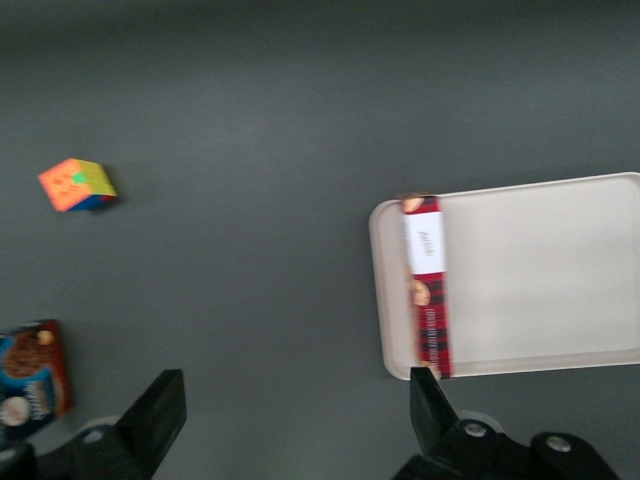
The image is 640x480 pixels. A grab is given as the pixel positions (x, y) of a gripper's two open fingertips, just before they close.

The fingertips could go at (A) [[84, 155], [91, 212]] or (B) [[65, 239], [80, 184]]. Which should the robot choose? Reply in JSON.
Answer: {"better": "A", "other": "finger_hits_object"}

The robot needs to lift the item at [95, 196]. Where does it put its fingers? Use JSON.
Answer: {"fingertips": [[72, 213], [93, 158]]}

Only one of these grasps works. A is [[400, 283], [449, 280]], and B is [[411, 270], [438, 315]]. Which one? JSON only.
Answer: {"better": "A", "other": "too_narrow"}

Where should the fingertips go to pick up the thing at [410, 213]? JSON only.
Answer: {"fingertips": [[400, 288], [449, 284]]}

